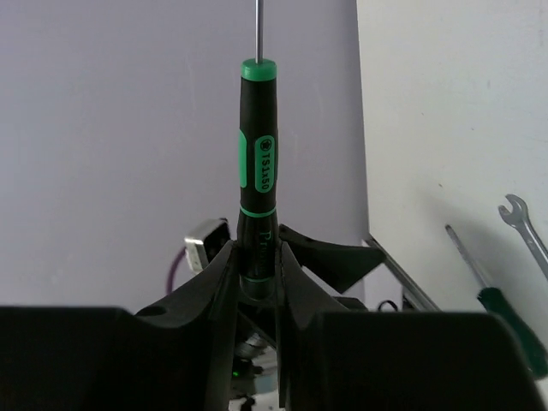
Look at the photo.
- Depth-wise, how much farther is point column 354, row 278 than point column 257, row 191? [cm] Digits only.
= 22.6
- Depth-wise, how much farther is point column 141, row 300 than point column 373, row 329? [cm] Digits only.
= 76.3
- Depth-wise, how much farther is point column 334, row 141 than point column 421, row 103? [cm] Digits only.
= 25.7
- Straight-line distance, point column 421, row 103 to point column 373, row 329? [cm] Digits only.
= 49.5
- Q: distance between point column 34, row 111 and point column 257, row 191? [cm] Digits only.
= 67.6
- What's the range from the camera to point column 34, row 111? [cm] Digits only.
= 60.5
